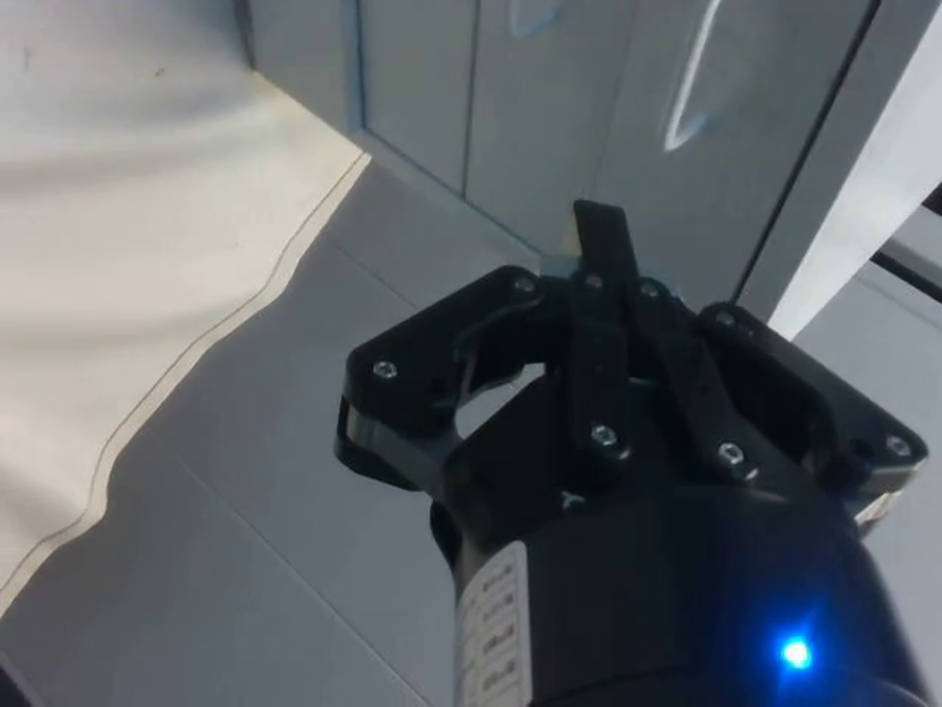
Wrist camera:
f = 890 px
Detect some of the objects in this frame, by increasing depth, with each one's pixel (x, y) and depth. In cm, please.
- gray cabinet: [720, 102]; 31.1 cm
- gray cabinet: [545, 96]; 37.9 cm
- gray cabinet: [417, 55]; 42.6 cm
- gray cabinet: [308, 49]; 48.2 cm
- white fabric curtain: [156, 192]; 54.6 cm

